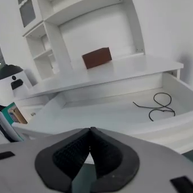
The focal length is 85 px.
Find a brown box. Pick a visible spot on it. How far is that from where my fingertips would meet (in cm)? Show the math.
Where the fingertips would meet: at (84, 125), depth ≈ 10.7 cm
Brown box: at (96, 58), depth ≈ 57.7 cm
Ahead = object depth − fingertip depth = 57.7 − 10.7 = 47.0 cm
Right of the fingertips ≈ 4.9 cm
Down from the fingertips ≈ -24.2 cm
Distance = √(ahead² + right² + down²) = √(47.0² + 4.9² + (-24.2)²) = 53.1 cm
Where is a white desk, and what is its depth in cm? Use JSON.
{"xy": [103, 76], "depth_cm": 32.5}
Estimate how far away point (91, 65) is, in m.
0.594
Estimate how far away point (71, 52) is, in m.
0.877
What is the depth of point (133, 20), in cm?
53.9
